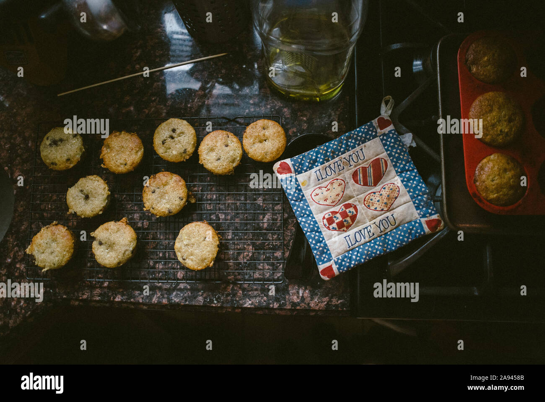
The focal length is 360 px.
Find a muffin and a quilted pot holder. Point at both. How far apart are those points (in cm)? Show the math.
Muffin: pixel (499, 118), depth ~ 46.7 cm
Quilted pot holder: pixel (358, 196), depth ~ 54.8 cm
Gap across the image ~ 19.1 cm
Depth gap = 54.8 - 46.7 = 8.1 cm
Straight-line distance = sqrt(gap across the image**2 + depth gap**2) = sqrt(19.1**2 + 8.1**2) = 20.7 cm
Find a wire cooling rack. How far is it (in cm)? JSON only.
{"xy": [154, 234], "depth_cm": 57.3}
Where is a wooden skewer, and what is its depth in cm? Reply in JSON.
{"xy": [141, 72], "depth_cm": 60.8}
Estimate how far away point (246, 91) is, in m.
0.603
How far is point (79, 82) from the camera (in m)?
0.614
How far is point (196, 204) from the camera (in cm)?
57.4
